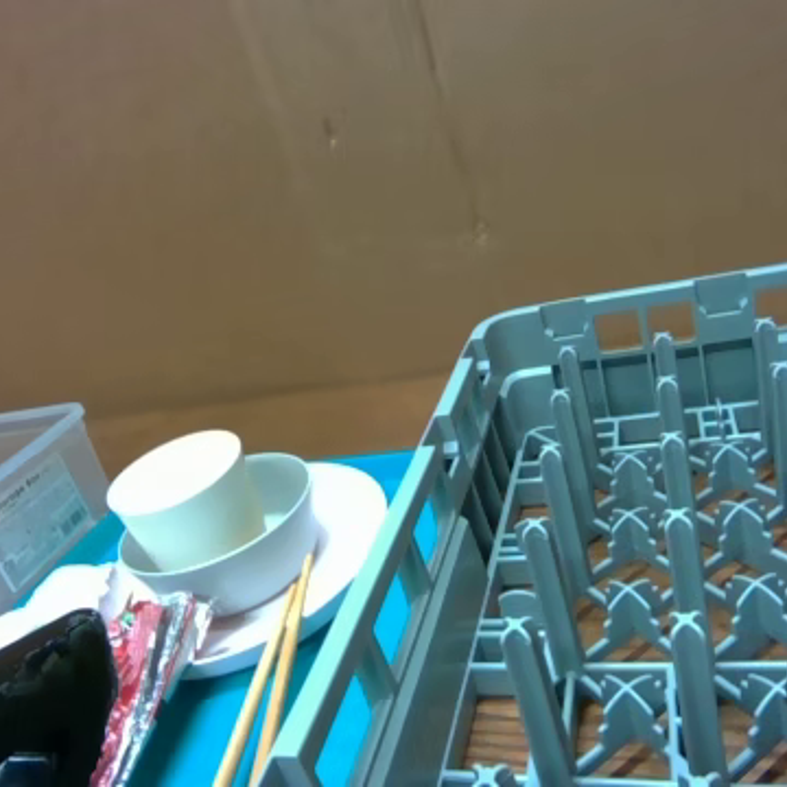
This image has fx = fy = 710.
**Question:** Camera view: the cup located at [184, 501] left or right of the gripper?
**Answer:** Measured against the claw, the cup located at [184, 501] lies left.

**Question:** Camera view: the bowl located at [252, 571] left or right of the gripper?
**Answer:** Measured against the claw, the bowl located at [252, 571] lies left.

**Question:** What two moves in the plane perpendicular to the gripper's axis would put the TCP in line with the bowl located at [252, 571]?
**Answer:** The alignment correction needed for the bowl located at [252, 571] in the end effector's frame is 4.3 in to the left and 7.0 in down.

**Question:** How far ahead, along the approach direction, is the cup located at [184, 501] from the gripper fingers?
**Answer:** The fingertips would come level with the cup located at [184, 501] after a forward move of 9.2 in.

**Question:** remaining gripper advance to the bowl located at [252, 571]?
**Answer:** For the fingertips to be even with the bowl located at [252, 571], the arm must advance 9.3 in.

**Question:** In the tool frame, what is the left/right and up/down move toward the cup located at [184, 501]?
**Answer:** To line the gripper up with the cup located at [184, 501] in its own frame, it should move 5.4 in to the left and 5.2 in down.

